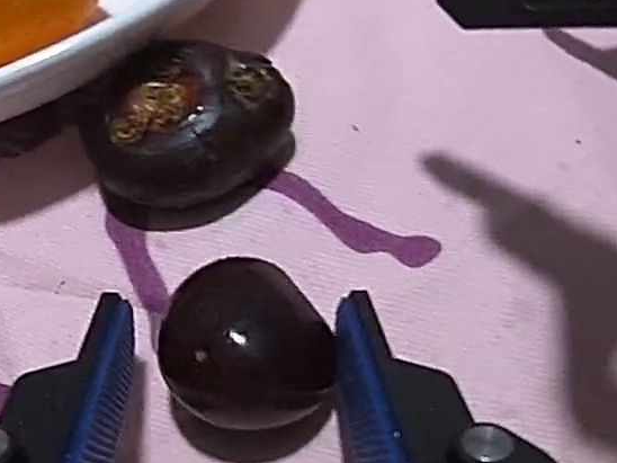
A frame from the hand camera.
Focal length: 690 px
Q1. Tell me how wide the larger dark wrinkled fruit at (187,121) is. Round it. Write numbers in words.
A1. Two inches

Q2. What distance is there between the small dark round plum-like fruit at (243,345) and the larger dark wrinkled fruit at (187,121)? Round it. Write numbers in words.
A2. Two inches

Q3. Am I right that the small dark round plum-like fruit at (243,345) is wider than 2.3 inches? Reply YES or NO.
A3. NO

